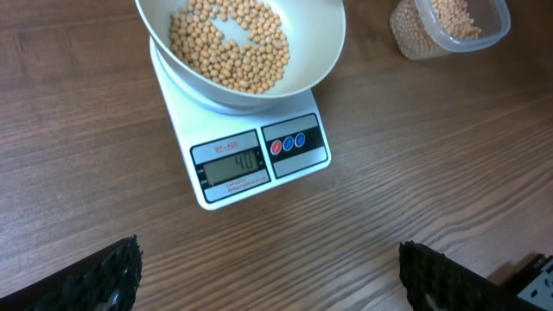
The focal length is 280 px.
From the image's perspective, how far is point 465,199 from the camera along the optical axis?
39.8 centimetres

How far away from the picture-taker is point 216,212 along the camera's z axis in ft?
0.899

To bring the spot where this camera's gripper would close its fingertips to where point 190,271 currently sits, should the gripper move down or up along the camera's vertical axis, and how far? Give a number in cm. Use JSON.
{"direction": "down", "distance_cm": 7.3}

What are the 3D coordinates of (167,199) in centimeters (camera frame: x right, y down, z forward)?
(-10.3, 4.1, 26.1)

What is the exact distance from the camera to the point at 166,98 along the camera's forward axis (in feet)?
0.840

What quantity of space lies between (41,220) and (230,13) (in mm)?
244

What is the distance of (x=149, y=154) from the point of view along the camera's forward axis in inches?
10.31

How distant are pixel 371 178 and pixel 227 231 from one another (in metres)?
0.185

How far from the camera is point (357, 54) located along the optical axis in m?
0.375

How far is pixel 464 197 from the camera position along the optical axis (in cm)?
39.9

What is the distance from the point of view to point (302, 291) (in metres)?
0.291

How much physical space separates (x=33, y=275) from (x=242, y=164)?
18.7cm

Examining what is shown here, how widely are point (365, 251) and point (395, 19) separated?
1.026ft

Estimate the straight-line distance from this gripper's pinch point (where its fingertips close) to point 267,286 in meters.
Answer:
0.207

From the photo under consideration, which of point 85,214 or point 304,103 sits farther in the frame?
point 304,103

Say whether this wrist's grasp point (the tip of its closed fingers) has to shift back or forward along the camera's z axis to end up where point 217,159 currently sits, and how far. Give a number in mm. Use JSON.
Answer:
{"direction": "forward", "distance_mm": 169}

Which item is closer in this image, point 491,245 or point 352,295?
point 352,295

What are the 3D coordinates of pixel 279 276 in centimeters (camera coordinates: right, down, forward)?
(0.2, 12.3, 28.5)

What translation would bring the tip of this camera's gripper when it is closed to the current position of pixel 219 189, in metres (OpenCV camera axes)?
(-0.053, -0.002, 0.168)

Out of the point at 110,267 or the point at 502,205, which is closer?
the point at 110,267

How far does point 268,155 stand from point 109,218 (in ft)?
0.504

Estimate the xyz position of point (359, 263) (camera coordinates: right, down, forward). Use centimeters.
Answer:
(9.4, 12.3, 32.0)

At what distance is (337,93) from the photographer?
352 millimetres

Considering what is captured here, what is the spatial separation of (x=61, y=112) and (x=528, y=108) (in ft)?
2.252

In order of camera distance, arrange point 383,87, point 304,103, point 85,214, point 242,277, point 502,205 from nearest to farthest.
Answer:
1. point 85,214
2. point 242,277
3. point 304,103
4. point 383,87
5. point 502,205

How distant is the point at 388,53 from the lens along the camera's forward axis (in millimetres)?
397

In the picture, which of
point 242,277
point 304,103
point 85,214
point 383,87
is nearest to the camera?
point 85,214
